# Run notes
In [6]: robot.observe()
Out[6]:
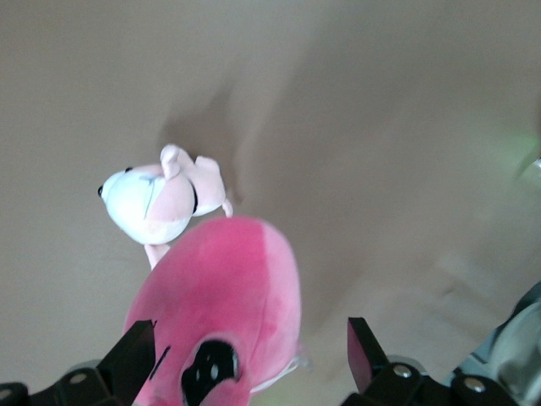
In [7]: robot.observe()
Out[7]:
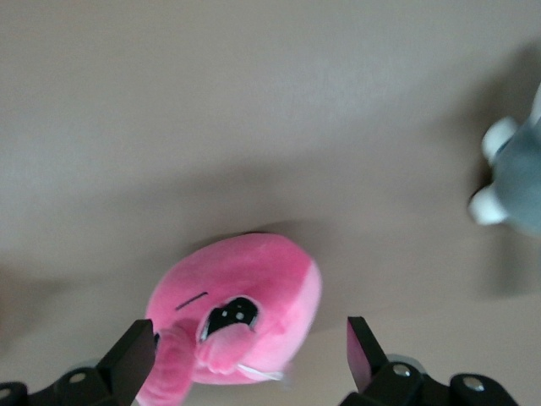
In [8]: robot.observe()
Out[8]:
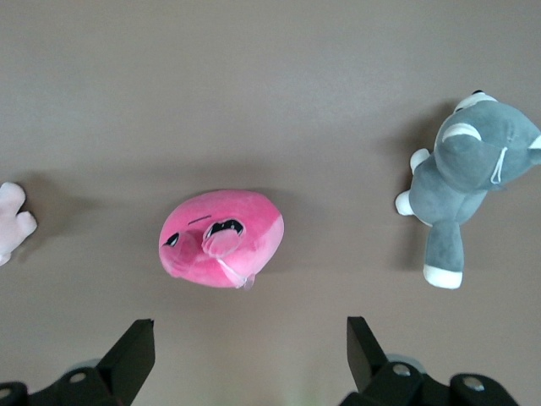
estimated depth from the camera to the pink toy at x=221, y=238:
38.5 cm
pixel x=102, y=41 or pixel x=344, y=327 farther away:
pixel x=344, y=327
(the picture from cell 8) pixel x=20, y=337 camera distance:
64.3 cm
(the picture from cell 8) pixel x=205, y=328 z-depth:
62.5 cm
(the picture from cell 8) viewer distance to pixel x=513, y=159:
38.7 cm
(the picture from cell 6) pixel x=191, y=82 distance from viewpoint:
49.3 cm
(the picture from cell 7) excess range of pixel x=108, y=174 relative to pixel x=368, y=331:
25.9 cm
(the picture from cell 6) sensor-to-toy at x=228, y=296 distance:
18.6 cm
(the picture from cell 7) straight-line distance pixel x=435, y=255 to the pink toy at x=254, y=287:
24.5 cm
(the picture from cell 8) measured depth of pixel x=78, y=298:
61.9 cm
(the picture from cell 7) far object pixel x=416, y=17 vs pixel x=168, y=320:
pixel x=416, y=17
